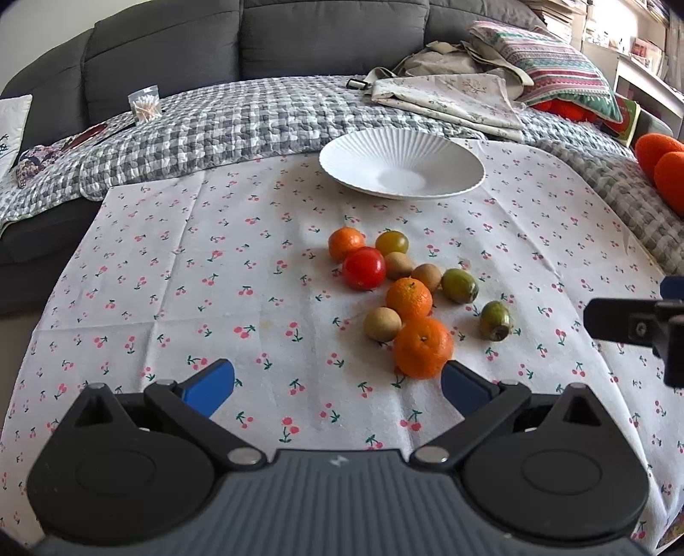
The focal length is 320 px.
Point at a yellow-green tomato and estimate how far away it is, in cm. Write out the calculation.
Position in the image: (390, 242)
Edges: (375, 245), (407, 240)
Size in the image = sqrt((407 - 375)^2 + (245 - 240)^2) = 32 px
True size: about 3.2 cm
Distance from the camera = focal length * true size / size in the image = 320 * 3.2 / 32 = 32.0 cm
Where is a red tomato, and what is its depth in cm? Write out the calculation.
Position in the image: (362, 267)
Edges: (342, 268), (385, 268)
Size in the image = 385 - 342 = 43 px
True size: about 3.7 cm
Distance from the camera = focal length * true size / size in the image = 320 * 3.7 / 43 = 27.5 cm
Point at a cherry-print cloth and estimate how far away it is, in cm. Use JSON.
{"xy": [186, 273], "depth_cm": 30.5}
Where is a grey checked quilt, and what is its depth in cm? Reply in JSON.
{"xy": [243, 120], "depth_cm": 46.8}
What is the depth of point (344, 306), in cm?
26.7
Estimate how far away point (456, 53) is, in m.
0.673
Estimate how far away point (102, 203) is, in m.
0.407
